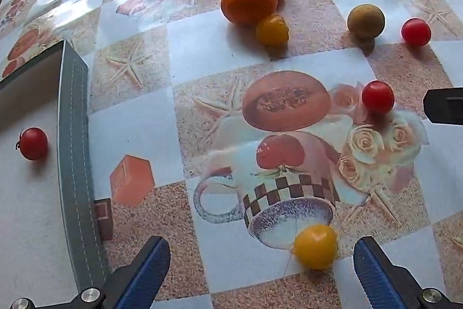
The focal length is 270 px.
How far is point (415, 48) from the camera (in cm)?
16.9
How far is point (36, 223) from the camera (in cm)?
13.6
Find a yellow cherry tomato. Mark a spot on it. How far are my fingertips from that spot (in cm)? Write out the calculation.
Where the fingertips would meet: pixel (260, 236), depth: about 13.1 cm
Yellow cherry tomato: pixel (316, 243), depth: about 12.1 cm
Forward = object depth - fingertip depth = 12.1 - 13.1 = -1.0 cm
Right of the fingertips: about 2.6 cm
Down from the fingertips: about 0.1 cm
Distance = sqrt(forward^2 + right^2 + down^2) = sqrt((-1.0)^2 + 2.6^2 + 0.1^2) = 2.8 cm
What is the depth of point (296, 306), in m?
0.127
